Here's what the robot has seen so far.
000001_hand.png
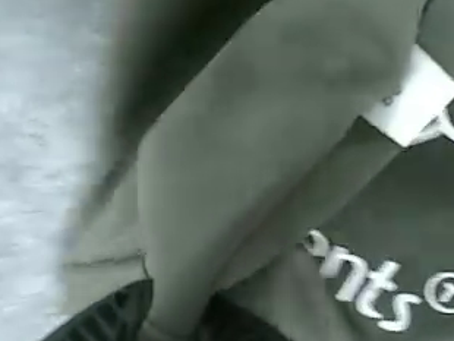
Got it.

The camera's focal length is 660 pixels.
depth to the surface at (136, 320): 0.120 metres
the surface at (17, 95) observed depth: 0.214 metres
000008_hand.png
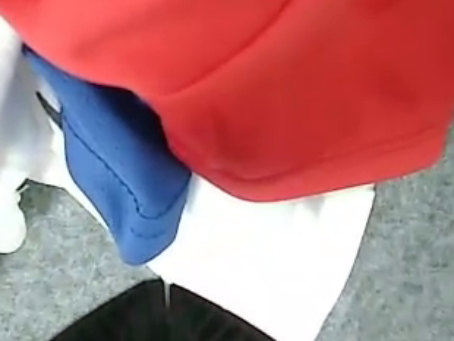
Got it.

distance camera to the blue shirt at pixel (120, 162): 0.144 metres
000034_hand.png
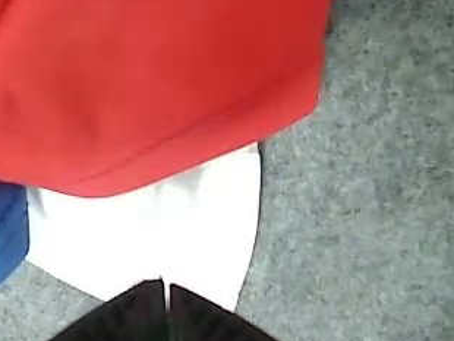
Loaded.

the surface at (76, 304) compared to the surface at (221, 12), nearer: the surface at (221, 12)
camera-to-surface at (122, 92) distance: 0.129 metres
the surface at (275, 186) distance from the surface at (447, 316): 0.075 metres
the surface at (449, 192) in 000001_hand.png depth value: 0.184 metres
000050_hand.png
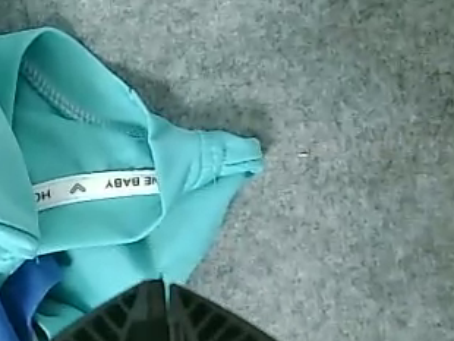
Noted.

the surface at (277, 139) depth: 0.258 metres
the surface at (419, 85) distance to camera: 0.253 metres
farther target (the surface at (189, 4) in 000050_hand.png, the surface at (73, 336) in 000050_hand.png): the surface at (189, 4) in 000050_hand.png
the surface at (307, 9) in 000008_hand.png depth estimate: 0.123 metres
